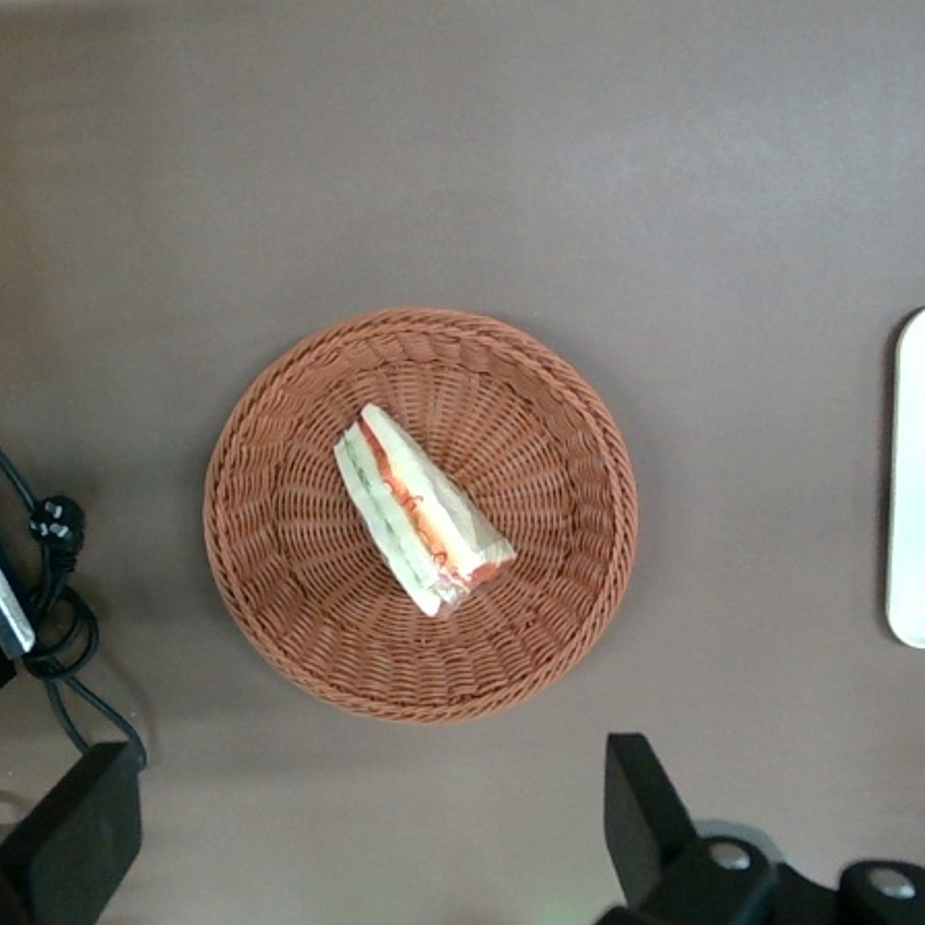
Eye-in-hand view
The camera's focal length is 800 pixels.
Suppose the right arm holds the basket near (500, 411) and the left arm holds the sandwich, each across its width. Which arm has its fingers farther apart, right arm or left arm? right arm
Which of the basket near (500, 411) or the sandwich would need the larger backdrop to be photographed in full? the basket
